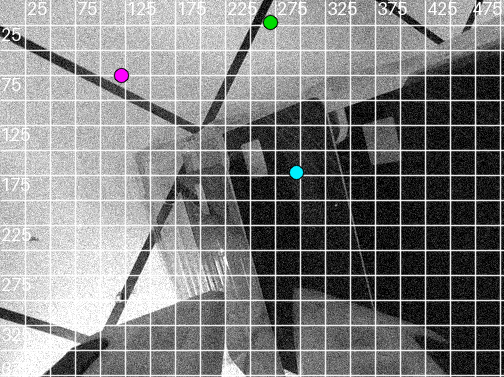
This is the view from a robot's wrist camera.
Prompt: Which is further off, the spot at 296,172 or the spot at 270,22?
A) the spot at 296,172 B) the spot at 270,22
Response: B

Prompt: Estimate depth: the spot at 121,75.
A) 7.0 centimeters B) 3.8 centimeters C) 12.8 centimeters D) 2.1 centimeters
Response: C

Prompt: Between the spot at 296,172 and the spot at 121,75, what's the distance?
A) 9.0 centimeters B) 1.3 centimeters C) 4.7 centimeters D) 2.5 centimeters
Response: A

